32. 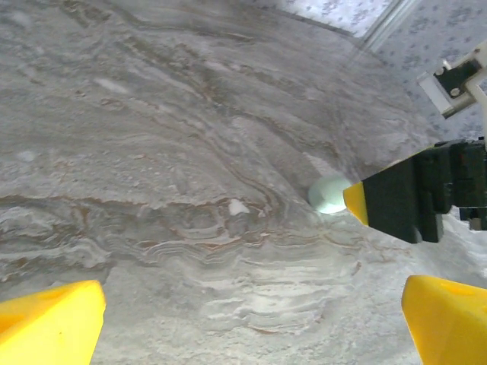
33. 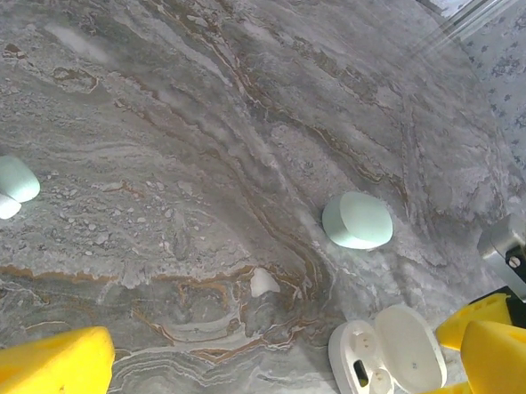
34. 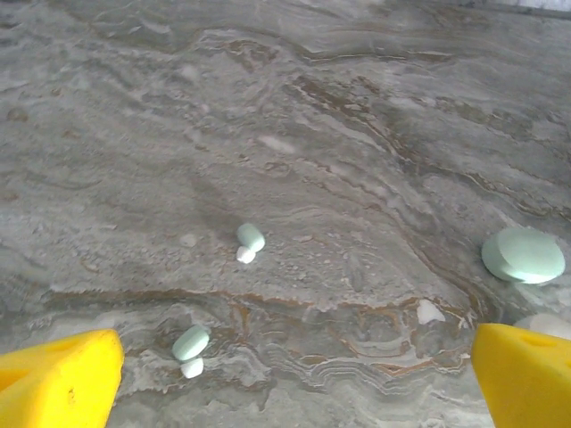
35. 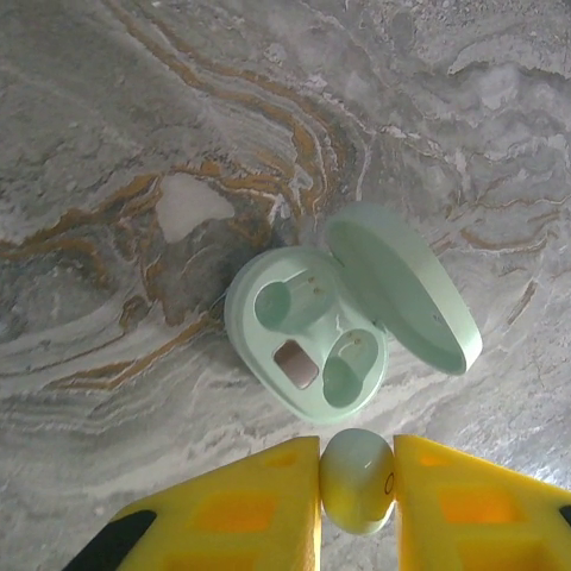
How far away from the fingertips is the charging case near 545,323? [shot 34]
236 millimeters.
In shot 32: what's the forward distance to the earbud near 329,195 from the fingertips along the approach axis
226 millimeters.
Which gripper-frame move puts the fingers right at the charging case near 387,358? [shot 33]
68 millimeters to the right, 115 millimeters down, 97 millimeters forward.
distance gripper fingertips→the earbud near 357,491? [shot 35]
13 millimeters.
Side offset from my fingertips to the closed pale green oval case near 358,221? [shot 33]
54 millimeters to the right.
